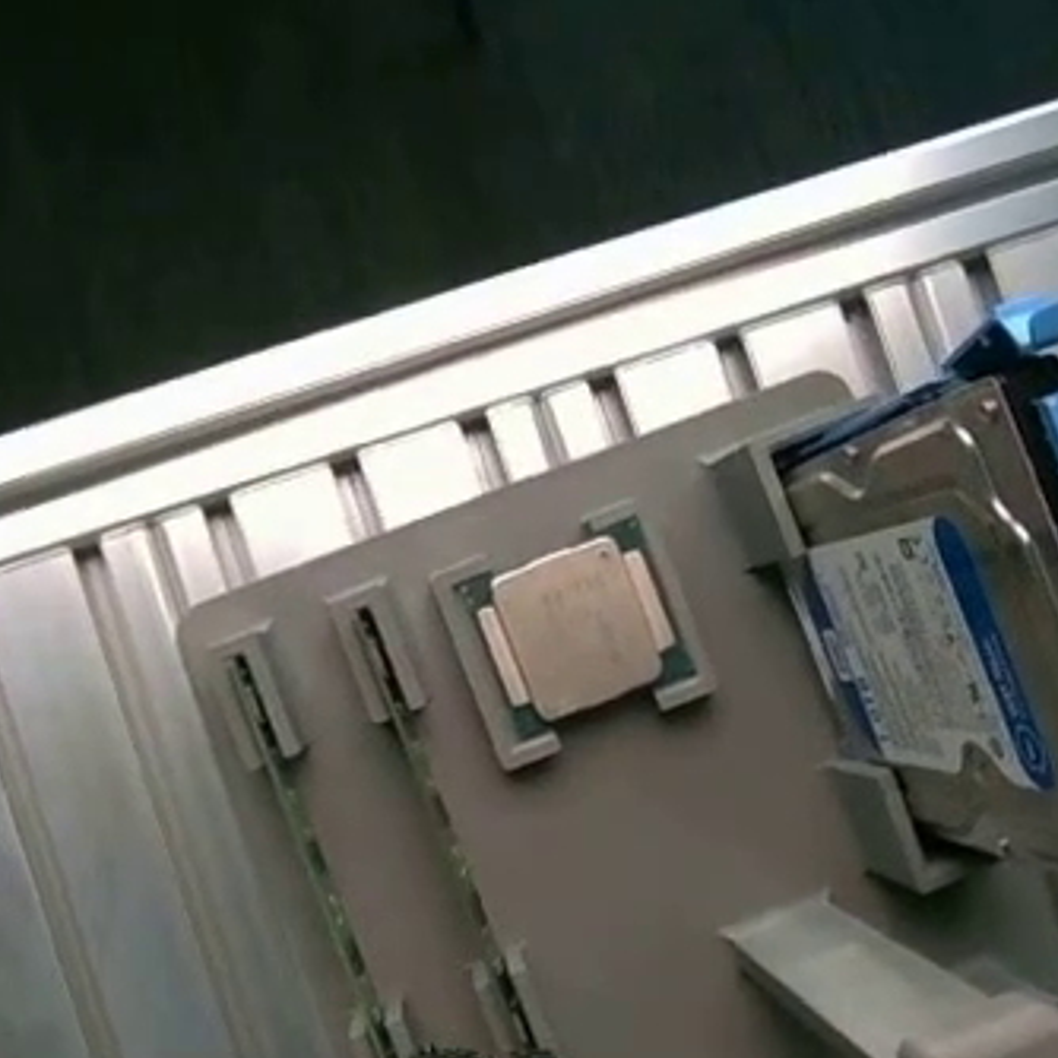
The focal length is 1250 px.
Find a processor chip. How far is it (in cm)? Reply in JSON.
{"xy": [574, 628], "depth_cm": 34.6}
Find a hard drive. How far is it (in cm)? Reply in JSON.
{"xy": [996, 593], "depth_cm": 24.0}
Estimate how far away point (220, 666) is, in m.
0.334
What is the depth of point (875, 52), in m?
1.262
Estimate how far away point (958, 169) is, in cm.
37.6
